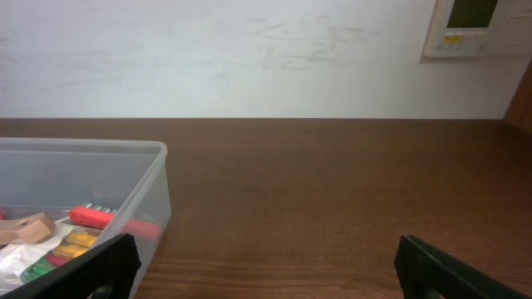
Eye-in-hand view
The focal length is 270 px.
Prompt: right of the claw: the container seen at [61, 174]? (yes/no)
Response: No

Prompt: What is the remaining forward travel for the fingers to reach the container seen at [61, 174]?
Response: 213 mm

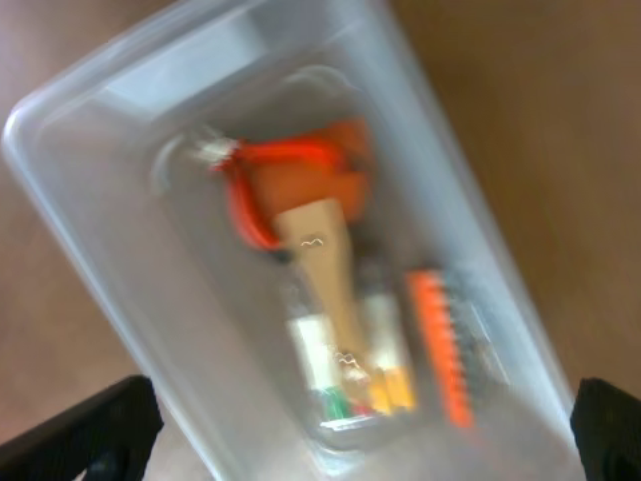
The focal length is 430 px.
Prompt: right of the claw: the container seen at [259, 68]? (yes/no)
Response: No

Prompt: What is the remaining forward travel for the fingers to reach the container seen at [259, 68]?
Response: 256 mm

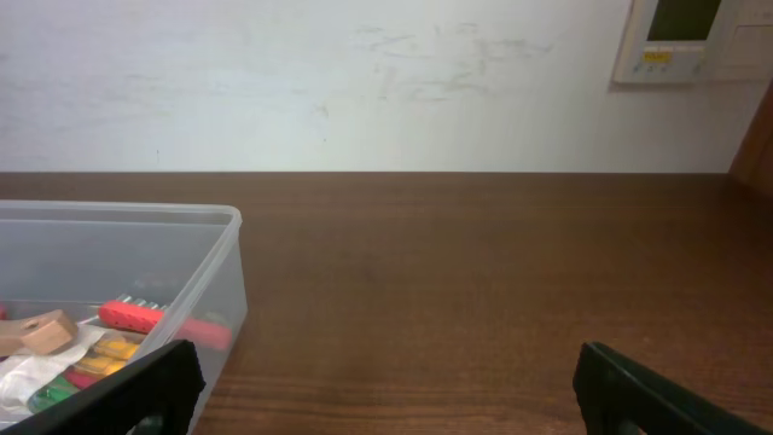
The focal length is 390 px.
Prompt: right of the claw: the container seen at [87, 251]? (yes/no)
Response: No

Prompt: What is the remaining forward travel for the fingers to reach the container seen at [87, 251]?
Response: 213 mm

